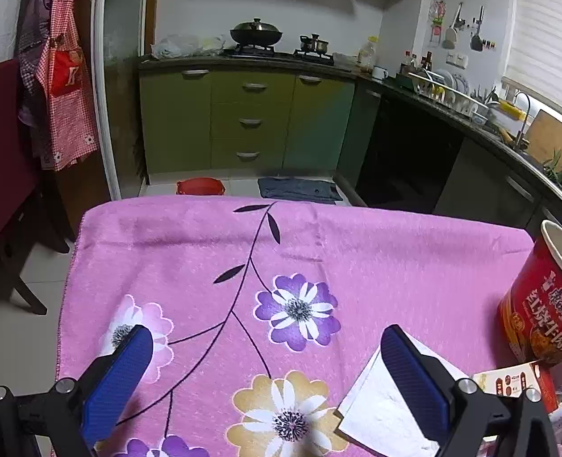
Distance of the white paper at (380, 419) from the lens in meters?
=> 0.13 m
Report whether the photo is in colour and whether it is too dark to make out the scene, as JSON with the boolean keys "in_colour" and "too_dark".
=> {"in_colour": true, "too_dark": false}
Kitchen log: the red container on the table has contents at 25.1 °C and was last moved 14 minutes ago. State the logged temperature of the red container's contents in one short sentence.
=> The contents of the red container are logged at 25.1 °C.
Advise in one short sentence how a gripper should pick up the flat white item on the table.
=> Pinch it gently by an edge so that it doesn't crumple and the cloth beneath isn't caught.
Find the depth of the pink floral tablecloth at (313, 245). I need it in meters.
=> 0.24 m
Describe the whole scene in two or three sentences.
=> A table with a pink floral cloth stands in a kitchen, with a flat white item, a red container and a small box on its right side. Two dark gripper fingers with blue inner pads reach in from the bottom of the view. Behind the table are green cabinets, a stove with a pot and a pan, and a counter with a dish rack and a sink.
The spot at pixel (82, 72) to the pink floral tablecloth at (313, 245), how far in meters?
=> 0.98 m
